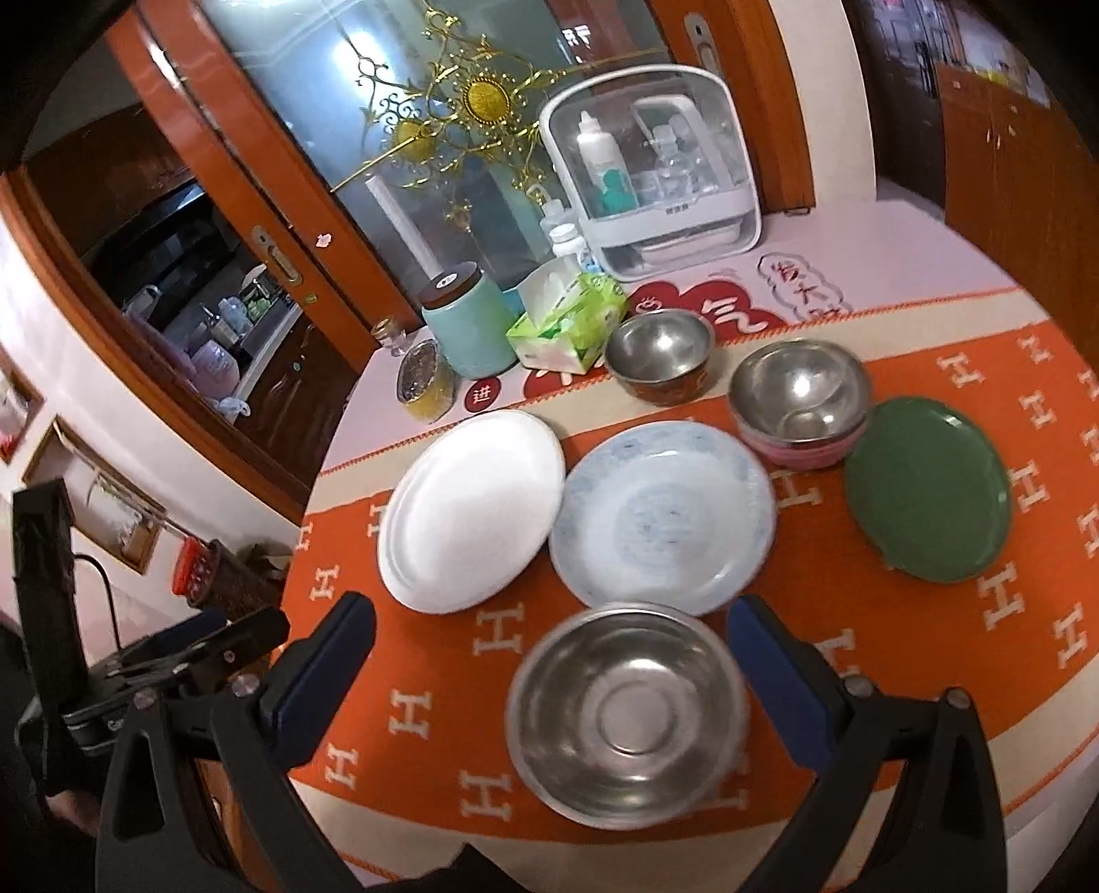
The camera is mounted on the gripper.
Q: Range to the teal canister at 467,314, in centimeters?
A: Somewhere near 47.8 cm.
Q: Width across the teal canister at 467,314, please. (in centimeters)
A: 10.2 cm, roughly.
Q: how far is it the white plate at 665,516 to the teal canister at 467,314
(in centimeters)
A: It's about 33.2 cm.
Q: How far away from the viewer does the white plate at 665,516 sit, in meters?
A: 0.338 m.
